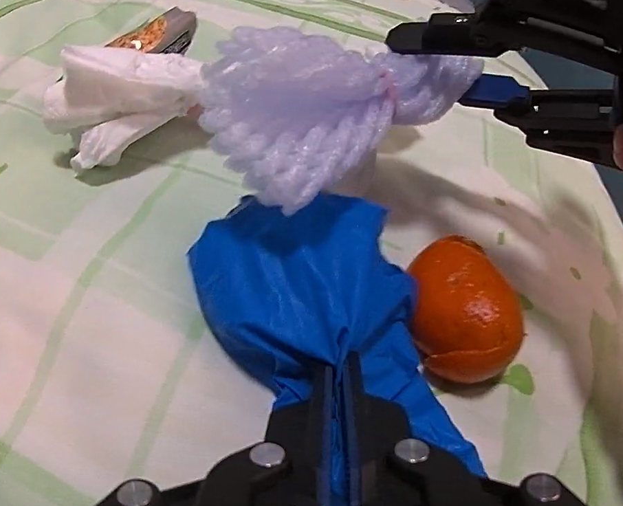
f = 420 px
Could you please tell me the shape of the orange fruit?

Roughly round

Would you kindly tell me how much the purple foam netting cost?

I can't tell its price from the photo.

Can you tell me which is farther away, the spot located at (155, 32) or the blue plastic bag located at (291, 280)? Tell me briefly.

The spot located at (155, 32), I'd say.

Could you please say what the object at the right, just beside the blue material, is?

An orange citrus fruit

